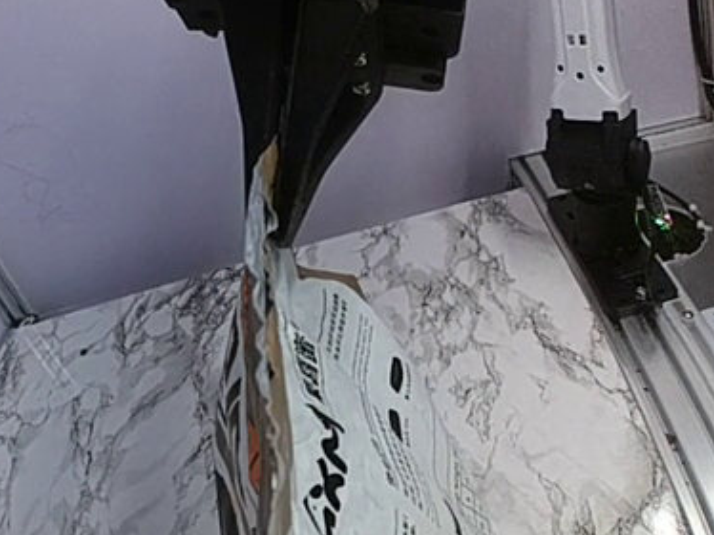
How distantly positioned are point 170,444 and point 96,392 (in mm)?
145

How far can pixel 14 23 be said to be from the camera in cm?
65.0

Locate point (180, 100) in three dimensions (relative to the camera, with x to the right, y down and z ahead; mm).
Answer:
(-204, -198, 721)

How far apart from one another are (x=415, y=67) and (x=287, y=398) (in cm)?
13.7

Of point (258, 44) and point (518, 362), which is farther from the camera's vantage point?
point (518, 362)

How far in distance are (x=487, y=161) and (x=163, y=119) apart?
39.8 cm

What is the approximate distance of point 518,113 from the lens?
0.755 meters

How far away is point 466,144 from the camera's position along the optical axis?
774 mm

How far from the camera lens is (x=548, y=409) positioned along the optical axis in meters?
0.469

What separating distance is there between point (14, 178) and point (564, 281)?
0.676 m

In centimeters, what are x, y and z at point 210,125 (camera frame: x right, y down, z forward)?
(-17.1, -17.0, 74.0)

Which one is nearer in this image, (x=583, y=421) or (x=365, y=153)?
(x=583, y=421)

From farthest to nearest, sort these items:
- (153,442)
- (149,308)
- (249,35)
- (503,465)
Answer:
(149,308) → (153,442) → (503,465) → (249,35)

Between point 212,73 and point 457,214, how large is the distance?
0.320 metres

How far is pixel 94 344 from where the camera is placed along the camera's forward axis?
28.05 inches

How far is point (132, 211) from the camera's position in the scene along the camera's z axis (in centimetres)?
79.6

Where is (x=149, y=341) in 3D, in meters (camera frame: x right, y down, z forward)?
(-0.230, 0.081, 0.689)

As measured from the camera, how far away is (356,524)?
0.154m

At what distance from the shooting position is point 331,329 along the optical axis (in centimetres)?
25.0

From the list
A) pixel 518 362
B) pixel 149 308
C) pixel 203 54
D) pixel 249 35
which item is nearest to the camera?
pixel 249 35

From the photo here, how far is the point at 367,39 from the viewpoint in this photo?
0.638ft

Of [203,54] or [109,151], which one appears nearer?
[203,54]

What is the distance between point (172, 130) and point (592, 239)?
1.601 feet
